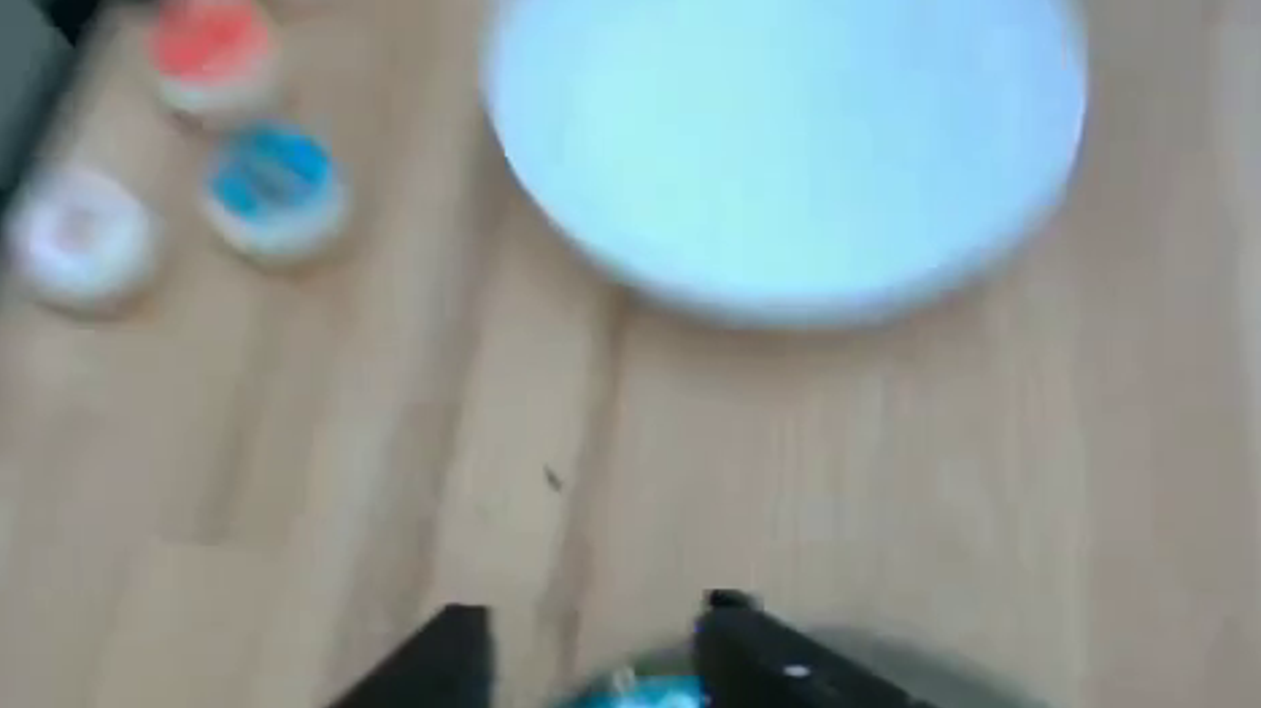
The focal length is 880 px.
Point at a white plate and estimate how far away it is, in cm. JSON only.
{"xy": [789, 144], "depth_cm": 29.3}
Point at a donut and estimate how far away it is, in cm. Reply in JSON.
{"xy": [274, 182], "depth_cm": 29.9}
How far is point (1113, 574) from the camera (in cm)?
24.2
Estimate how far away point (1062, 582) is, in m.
0.243
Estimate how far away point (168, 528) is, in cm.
27.2
